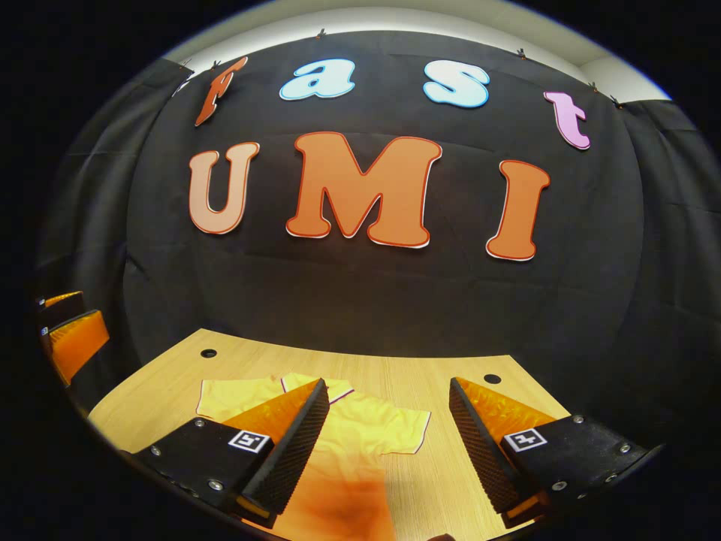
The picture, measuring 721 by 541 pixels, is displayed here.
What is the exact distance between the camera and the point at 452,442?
30.2 centimetres

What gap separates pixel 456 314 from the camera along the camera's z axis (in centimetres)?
60.6

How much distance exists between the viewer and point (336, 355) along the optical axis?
26.25 inches

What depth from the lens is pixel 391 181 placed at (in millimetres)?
523

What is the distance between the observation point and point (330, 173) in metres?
0.530

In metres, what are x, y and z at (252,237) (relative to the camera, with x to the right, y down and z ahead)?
(-0.292, -0.100, 0.599)

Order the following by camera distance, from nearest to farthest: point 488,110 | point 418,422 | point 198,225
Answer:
point 418,422, point 488,110, point 198,225

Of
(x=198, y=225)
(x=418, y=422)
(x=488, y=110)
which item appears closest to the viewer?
(x=418, y=422)

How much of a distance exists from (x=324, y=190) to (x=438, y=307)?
0.446m

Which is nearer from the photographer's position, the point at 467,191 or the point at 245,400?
the point at 245,400

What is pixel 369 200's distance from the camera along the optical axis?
54.0cm

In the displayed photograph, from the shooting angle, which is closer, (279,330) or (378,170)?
(378,170)

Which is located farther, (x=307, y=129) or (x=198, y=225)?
(x=198, y=225)

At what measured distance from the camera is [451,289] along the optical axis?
587 mm

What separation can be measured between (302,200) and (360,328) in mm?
412

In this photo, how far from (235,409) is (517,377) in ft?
2.297

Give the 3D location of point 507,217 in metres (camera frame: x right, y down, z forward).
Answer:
(0.369, -0.157, 0.517)

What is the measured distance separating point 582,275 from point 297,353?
93.5 centimetres

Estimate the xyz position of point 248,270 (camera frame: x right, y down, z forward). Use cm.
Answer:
(-31.8, -0.3, 62.9)

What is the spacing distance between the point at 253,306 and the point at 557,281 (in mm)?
919

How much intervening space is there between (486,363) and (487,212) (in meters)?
0.496

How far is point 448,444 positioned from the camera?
0.299 m

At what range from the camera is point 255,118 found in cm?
50.9
